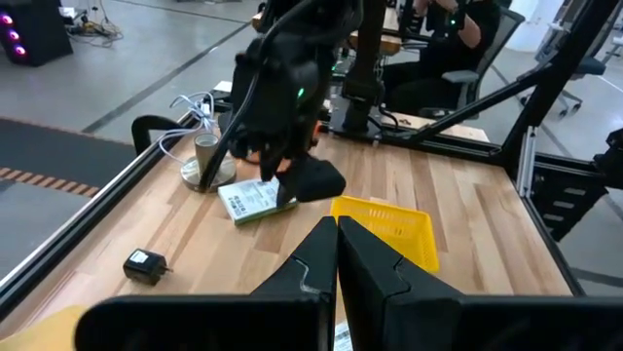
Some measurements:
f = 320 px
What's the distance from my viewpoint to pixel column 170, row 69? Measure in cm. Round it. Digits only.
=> 304
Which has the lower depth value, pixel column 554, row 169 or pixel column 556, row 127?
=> pixel column 554, row 169
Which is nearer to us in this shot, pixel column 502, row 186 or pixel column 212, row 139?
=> pixel column 212, row 139
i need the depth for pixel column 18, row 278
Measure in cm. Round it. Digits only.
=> 38
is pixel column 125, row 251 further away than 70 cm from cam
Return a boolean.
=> False
